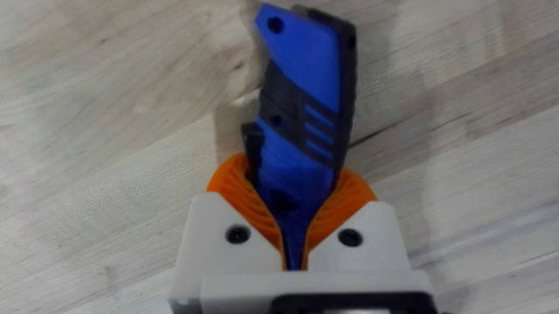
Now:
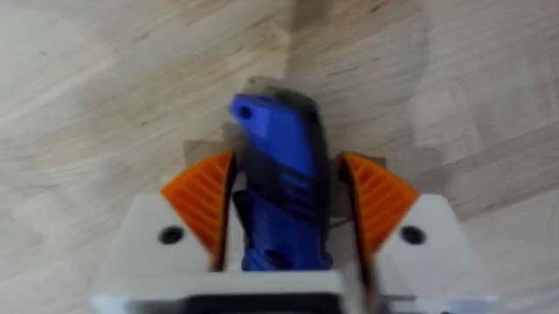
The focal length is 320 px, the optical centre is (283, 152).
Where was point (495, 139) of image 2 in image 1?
[521, 40]
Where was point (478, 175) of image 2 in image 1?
[497, 85]
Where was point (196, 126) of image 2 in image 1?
[170, 41]
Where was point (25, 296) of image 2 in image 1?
[3, 253]
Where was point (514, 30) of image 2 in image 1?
out of view
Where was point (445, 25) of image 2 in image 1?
out of view
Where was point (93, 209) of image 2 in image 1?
[61, 151]
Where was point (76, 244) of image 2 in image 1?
[48, 193]
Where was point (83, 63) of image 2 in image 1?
out of view
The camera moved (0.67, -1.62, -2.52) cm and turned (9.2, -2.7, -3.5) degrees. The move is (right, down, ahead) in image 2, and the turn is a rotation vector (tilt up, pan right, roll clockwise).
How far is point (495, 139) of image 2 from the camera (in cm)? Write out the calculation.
In image 1: (521, 40)
Lens distortion: small
Without the rotation = (521, 40) rotated by (-9.2, 2.7, 3.5) degrees = (540, 107)
Parallax in x = 540 - 495 = 45 px
Pixels from centre = 540 - 283 = 257 px
Depth = (focal length * move right - pixels from centre * move ahead) / parallax = (320 * 0.67 - 257 * (-2.52)) / 45 = (214.4 - (-647.64)) / 45 = 862.04 / 45 = 19.2 cm
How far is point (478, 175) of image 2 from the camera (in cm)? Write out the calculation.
In image 1: (497, 85)
Lens distortion: small
Without the rotation = (497, 85) rotated by (-9.2, 2.7, 3.5) degrees = (518, 150)
Parallax in x = 518 - 478 = 40 px
Pixels from centre = 518 - 283 = 235 px
Depth = (focal length * move right - pixels from centre * move ahead) / parallax = (320 * 0.67 - 235 * (-2.52)) / 40 = (214.4 - (-592.2)) / 40 = 806.6 / 40 = 20.2 cm
